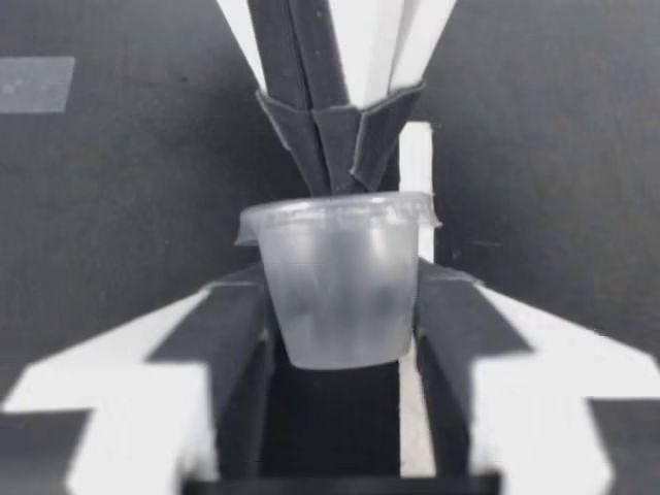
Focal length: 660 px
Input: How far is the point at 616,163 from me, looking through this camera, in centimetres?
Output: 17.9 centimetres or so.
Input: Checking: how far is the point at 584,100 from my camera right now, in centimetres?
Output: About 18.6 centimetres.
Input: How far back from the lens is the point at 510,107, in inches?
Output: Depth: 7.3 inches.
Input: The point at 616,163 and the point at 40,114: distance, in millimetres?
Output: 161 millimetres or so.
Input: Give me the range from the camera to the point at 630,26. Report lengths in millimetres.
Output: The camera is 194 millimetres from the point at 630,26.
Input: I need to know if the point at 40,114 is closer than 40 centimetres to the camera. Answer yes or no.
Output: Yes.
